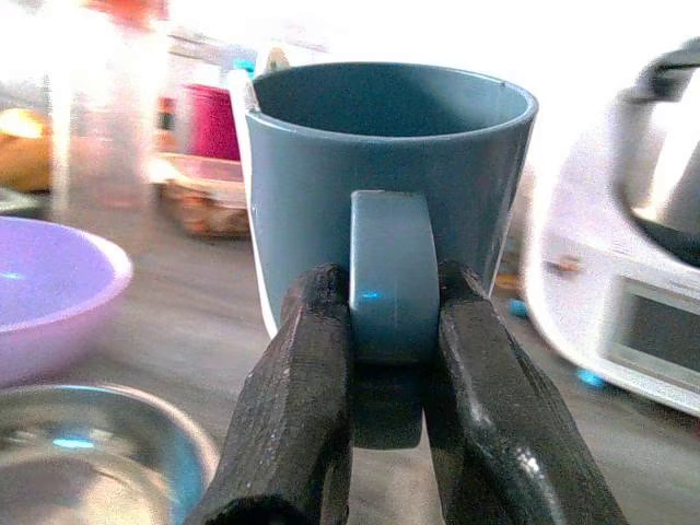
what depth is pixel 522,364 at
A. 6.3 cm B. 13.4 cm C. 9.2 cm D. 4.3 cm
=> A
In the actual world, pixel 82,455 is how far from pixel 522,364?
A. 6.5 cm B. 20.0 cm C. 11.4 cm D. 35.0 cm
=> B
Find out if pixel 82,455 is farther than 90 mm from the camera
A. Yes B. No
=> A
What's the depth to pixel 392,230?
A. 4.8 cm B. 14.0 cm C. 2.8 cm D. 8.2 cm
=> D
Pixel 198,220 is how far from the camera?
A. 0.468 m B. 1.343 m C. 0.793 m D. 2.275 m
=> A
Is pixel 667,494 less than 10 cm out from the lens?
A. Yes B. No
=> B
